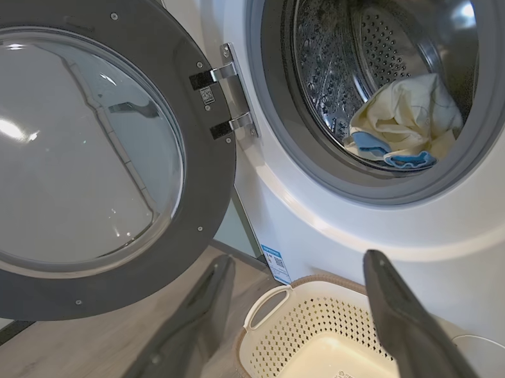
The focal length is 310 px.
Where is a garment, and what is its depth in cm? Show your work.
Position in the image: (407, 122)
Opposite edges: (355, 154), (453, 99)
Apparent span = sqrt((453 - 355)^2 + (154 - 99)^2) = 112 px
Real span ≈ 16.8 cm
Depth = focal length * real span / apparent span = 310 * 16.8 / 112 = 46.5 cm
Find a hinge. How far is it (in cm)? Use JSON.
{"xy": [242, 122], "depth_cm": 48.1}
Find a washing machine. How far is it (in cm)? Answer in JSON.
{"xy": [91, 106], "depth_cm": 37.4}
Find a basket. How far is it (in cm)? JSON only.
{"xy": [316, 365], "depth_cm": 57.9}
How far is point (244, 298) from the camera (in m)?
0.792
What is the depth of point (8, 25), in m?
0.300
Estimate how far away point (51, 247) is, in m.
0.390
